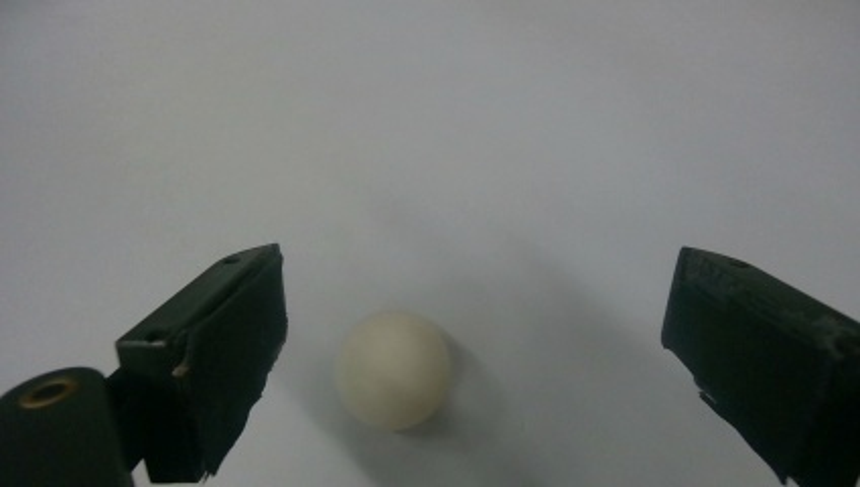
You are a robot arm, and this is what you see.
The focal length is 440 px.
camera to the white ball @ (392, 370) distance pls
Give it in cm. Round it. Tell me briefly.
The camera sees the white ball @ (392, 370) at a depth of 14 cm.
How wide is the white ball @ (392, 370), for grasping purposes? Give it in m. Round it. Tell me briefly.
Measured across, the white ball @ (392, 370) comes to 0.04 m.
